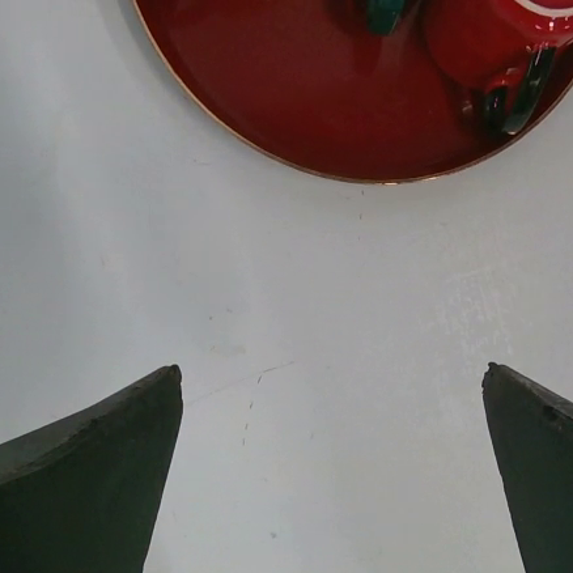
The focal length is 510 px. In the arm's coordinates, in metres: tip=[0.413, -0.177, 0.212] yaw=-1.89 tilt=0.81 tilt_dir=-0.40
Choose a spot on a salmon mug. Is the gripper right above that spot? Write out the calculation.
Salmon mug: pixel (499, 46)
Spot straight below the gripper: (309, 315)
Error right in the picture ≈ 0.101 m
Error up in the picture ≈ 0.149 m
Picture right, in the arm's axes = (cos(yaw), sin(yaw)) = (cos(-1.89), sin(-1.89)) = (-0.314, -0.949)
Picture up, in the arm's axes = (-sin(yaw), cos(yaw)) = (0.949, -0.314)
Move = error right · picture right + error up · picture up = 0.101 · (-0.314, -0.949) + 0.149 · (0.949, -0.314) = (0.110, -0.143) m
Goal = tip + move = (0.413, -0.177) + (0.110, -0.143) = (0.523, -0.320) m
Distance to move = √(0.110² + (-0.143)²) = 0.180 m
Lined up (within 0.02 m)? 0.180 ≥ 0.02, so no
